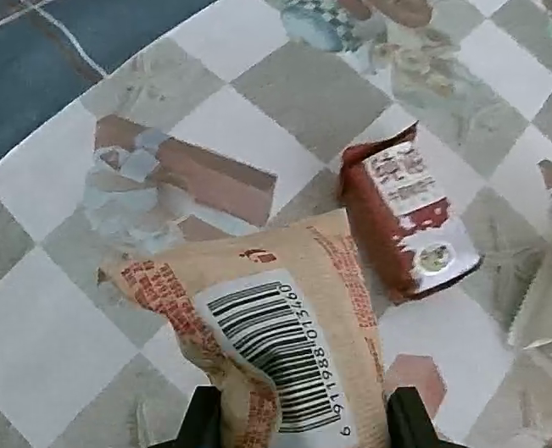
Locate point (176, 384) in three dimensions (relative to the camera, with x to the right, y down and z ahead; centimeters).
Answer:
(-4.1, 6.4, 20.3)

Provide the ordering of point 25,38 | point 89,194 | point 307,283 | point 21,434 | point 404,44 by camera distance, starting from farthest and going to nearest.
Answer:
point 404,44 → point 25,38 → point 89,194 → point 21,434 → point 307,283

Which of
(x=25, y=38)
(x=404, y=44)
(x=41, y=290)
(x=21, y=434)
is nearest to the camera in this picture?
(x=21, y=434)

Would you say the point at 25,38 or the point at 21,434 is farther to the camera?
the point at 25,38

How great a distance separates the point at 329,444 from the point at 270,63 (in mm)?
222

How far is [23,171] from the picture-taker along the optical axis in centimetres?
22.7

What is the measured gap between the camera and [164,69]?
261 millimetres

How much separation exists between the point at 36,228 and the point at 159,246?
58 mm

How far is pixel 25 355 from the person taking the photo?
19.6 centimetres

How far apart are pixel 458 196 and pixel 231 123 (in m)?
0.121

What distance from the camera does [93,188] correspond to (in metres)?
0.230

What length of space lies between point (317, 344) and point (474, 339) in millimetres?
160

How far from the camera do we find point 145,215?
22.9cm

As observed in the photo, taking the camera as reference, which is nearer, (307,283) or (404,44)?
(307,283)

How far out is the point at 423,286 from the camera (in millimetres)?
210

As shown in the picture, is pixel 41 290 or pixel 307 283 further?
pixel 41 290

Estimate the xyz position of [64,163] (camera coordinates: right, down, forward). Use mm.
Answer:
(-100, -30, 232)

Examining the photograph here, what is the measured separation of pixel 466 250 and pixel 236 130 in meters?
0.122

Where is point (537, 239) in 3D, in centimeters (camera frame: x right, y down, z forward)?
(14.1, 0.6, 25.9)

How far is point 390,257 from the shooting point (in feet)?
0.711

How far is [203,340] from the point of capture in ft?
0.329

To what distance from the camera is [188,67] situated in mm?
264

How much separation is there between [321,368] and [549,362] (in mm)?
191
